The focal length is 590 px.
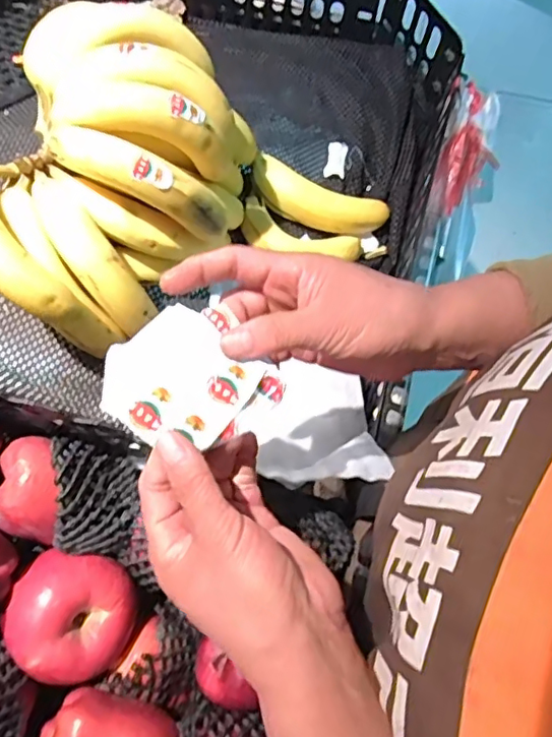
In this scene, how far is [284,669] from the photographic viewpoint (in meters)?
0.281

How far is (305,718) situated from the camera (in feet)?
0.912

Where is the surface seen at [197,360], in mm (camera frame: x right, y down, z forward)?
(-43, -5, 326)

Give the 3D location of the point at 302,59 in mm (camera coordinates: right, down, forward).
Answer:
(38, -444, 830)

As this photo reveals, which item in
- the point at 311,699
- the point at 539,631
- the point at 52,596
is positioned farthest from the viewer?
the point at 52,596

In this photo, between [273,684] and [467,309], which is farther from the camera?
[467,309]

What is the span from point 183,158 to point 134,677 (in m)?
0.417

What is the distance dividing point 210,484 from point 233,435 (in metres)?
0.037

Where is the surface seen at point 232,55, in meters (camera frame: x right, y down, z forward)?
(-0.061, -0.439, 0.808)

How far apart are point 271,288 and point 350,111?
0.529 metres

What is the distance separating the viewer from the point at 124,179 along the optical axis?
45.1 centimetres

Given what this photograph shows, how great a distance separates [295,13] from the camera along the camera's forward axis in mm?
875

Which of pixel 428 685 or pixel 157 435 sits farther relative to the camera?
pixel 157 435

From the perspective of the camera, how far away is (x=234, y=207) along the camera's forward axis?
0.592m

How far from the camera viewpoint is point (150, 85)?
1.510ft

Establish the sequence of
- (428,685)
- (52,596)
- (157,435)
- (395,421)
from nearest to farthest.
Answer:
1. (428,685)
2. (157,435)
3. (52,596)
4. (395,421)

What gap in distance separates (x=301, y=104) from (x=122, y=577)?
61.6 cm

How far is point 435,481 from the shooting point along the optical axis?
0.266 m

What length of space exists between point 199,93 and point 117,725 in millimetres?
480

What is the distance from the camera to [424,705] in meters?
0.216

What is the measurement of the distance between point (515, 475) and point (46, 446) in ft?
1.132

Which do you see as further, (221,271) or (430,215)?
(430,215)

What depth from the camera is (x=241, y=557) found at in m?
0.287
